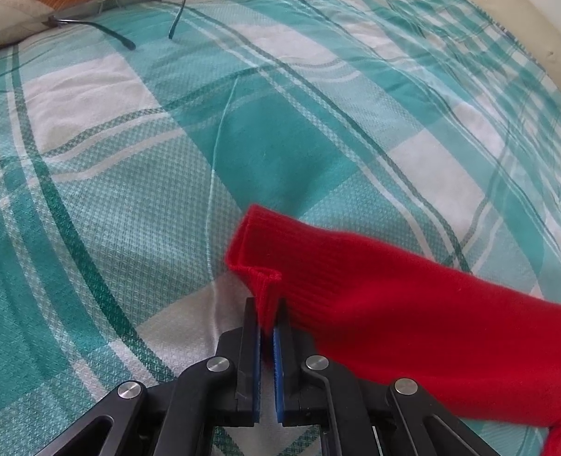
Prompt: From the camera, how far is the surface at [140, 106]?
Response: about 13.2 cm

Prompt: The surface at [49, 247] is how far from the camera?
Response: about 8.1 cm

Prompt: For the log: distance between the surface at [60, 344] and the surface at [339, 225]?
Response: about 12.8 cm

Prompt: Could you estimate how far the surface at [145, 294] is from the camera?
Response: about 8.9 cm

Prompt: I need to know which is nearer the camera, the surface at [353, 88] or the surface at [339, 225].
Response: the surface at [339, 225]

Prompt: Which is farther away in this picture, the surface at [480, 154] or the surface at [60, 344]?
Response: the surface at [480, 154]

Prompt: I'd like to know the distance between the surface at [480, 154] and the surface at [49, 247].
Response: about 32.8 cm

